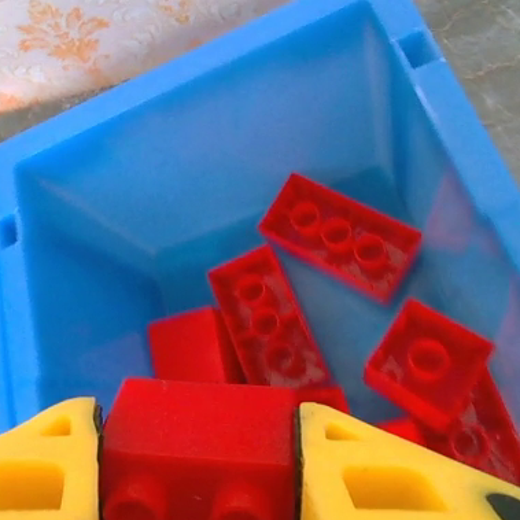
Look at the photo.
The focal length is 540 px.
Where would you grab the blue bin at (29, 264), its right or left side, to pull it in toward the middle of the image? -> right
If every pixel's y were replaced by height minus y, which side would the blue bin at (29, 264) land on, right or left? -> left
